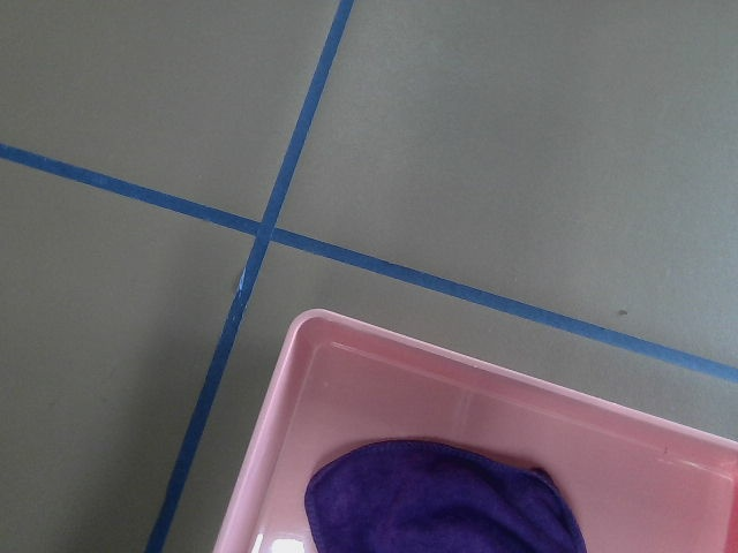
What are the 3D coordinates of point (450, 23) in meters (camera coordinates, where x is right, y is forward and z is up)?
(0.062, 0.412, 0.195)

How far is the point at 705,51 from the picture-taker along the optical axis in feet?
1.389

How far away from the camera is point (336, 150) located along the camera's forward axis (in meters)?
0.390

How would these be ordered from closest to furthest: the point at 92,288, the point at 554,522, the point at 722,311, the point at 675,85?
1. the point at 554,522
2. the point at 92,288
3. the point at 722,311
4. the point at 675,85

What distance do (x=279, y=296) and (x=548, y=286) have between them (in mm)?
191

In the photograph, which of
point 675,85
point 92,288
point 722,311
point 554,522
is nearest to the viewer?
point 554,522

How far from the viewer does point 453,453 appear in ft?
1.162

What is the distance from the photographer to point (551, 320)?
0.379 metres

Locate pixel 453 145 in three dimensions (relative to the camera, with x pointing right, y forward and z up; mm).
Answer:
(62, 396, 96)

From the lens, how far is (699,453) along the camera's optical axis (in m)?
0.364

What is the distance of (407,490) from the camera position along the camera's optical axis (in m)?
0.345

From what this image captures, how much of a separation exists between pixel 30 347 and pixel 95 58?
0.212 meters

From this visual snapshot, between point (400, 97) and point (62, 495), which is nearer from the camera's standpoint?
point (62, 495)

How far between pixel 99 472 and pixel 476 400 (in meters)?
0.252

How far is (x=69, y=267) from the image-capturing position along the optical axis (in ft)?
1.197

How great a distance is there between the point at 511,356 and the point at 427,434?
8.0cm

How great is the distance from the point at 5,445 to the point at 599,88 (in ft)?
1.610

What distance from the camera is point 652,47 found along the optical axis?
0.421m

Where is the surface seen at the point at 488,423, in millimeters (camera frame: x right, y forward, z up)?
(80, 363, -101)

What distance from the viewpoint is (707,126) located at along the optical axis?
0.412 metres

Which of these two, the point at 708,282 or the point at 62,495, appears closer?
the point at 62,495

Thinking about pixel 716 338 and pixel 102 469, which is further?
pixel 716 338

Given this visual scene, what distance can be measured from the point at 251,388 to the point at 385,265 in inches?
4.90
